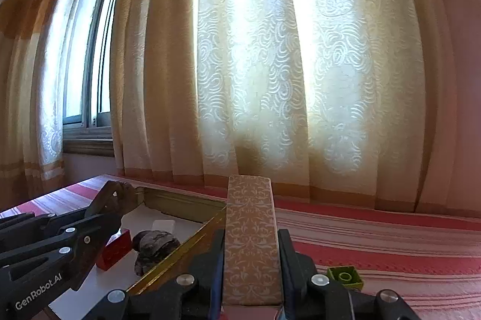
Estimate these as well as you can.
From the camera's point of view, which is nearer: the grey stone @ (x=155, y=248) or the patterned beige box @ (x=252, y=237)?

The patterned beige box

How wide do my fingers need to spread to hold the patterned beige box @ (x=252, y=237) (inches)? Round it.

1 inch

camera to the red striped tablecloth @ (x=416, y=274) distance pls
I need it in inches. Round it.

9 inches

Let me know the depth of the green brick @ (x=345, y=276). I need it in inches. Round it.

8 inches

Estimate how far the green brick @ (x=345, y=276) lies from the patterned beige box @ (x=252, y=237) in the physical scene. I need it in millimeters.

159 millimeters

